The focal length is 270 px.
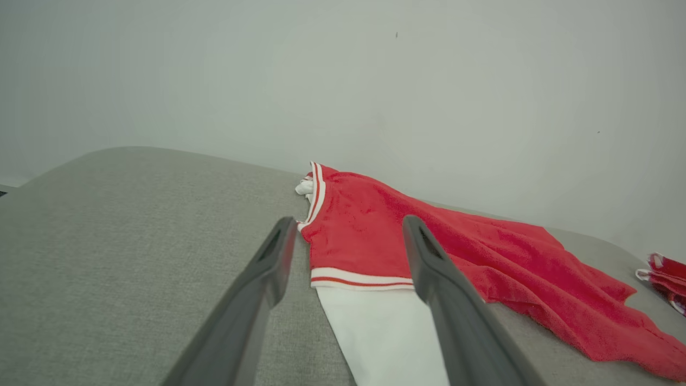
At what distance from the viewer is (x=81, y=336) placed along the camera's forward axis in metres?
0.157

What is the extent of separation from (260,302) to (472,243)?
0.940 feet

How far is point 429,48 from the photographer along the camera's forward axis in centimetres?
52.8

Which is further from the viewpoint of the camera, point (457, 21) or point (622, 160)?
point (622, 160)

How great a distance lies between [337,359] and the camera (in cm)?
18.5

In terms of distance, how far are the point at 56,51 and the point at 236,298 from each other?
0.755 m

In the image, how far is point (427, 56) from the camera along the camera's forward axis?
1.759 feet

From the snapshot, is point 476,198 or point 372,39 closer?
point 372,39

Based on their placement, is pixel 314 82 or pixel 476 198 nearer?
pixel 314 82

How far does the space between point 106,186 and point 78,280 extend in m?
0.146

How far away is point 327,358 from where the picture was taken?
184 millimetres

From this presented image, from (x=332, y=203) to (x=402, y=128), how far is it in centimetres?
36.6

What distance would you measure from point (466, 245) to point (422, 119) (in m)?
0.376

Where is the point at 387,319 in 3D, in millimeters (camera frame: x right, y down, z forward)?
(34, 99, 211)

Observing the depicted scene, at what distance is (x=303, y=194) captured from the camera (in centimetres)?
36.2

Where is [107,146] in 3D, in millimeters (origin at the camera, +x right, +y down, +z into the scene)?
(-541, -107, 589)

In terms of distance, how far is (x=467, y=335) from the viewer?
0.202 feet

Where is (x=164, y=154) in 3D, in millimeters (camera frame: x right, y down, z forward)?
(-269, -58, 393)

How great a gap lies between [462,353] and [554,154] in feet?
2.635

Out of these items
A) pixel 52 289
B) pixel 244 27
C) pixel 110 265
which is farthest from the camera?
pixel 244 27

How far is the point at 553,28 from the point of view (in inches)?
20.56

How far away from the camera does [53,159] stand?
597 mm

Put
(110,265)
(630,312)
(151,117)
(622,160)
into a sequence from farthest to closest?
(622,160), (151,117), (630,312), (110,265)
